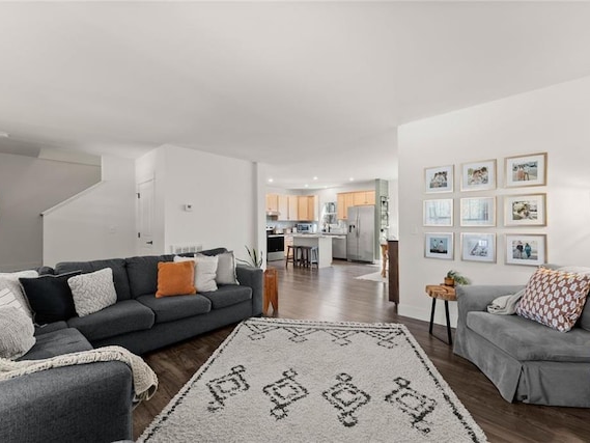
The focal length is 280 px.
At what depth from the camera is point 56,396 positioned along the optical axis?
108 centimetres

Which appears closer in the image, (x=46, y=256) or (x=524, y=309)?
(x=524, y=309)

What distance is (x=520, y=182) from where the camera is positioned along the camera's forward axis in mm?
2974

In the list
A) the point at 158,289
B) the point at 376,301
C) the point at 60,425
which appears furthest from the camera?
the point at 376,301

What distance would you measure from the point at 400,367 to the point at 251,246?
4188mm

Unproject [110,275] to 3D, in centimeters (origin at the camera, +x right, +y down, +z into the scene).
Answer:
(-186, 54, 285)

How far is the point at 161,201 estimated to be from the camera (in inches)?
186

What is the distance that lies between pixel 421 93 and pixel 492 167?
117 centimetres

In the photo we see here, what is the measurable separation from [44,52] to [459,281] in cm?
435

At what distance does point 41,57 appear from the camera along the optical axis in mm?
2210

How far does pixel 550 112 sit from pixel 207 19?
3.21 meters

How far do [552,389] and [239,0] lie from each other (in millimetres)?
3190

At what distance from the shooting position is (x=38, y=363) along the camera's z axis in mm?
1229

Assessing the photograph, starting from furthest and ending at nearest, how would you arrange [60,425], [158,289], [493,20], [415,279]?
[415,279], [158,289], [493,20], [60,425]

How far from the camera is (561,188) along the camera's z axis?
9.04ft

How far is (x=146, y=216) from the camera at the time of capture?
5311 millimetres

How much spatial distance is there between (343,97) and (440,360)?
271 centimetres

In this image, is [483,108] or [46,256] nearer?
[483,108]

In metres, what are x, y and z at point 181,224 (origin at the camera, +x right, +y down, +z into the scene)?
(-1.95, 0.05, 4.88)

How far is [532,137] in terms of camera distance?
9.51 feet

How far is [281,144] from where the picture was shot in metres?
4.74

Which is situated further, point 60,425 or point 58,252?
point 58,252

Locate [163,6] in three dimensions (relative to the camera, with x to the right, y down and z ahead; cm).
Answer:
(-79, -129, 169)
